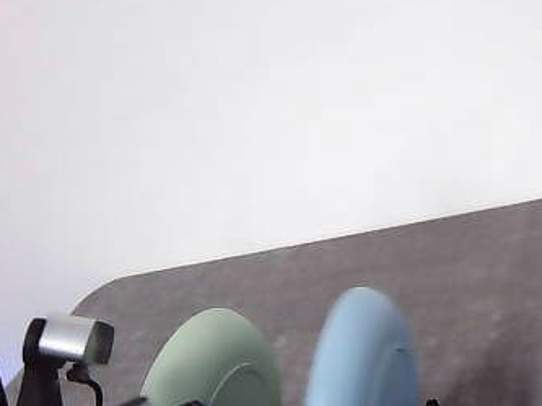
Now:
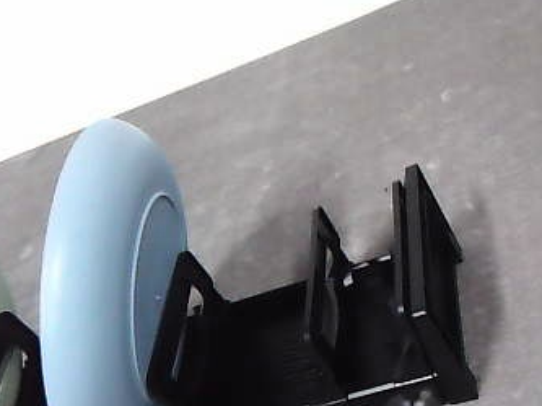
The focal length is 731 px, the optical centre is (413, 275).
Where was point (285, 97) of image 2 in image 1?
[520, 251]
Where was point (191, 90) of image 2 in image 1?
[434, 224]
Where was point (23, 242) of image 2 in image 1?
[278, 331]
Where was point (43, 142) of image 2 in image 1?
[302, 242]
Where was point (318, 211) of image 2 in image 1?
out of view
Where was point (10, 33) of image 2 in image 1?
[302, 156]
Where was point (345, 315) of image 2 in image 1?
out of view
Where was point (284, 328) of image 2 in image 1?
out of view
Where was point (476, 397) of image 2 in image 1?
out of view
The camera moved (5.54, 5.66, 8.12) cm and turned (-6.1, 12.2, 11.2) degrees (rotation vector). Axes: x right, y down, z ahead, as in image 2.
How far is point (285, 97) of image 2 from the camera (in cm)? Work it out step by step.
In image 1: (520, 251)
Lens distortion: small
Corrected for the turn = (520, 251) rotated by (6.1, -12.2, -11.2) degrees = (350, 168)
Shift in y = 168 − 97 = 71 px
Pixels from centre = 168 − 275 = -107 px
Depth = (focal length × move down − pixels from centre × move ahead) / shift = (731 × 5.66 − (-107) × 8.12) / 71 = (4137.46 − (-868.84)) / 71 = 5006.3 / 71 = 70.5 cm
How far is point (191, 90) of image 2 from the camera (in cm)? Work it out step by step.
In image 1: (434, 224)
Lens distortion: small
Corrected for the turn = (434, 224) rotated by (6.1, -12.2, -11.2) degrees = (258, 156)
Shift in x = 258 − 191 = 67 px
Pixels from centre = 258 − 413 = -155 px
Depth = (focal length × move right − pixels from centre × move ahead) / shift = (731 × 5.54 − (-155) × 8.12) / 67 = (4049.74 − (-1258.6)) / 67 = 5308.34 / 67 = 79.2 cm
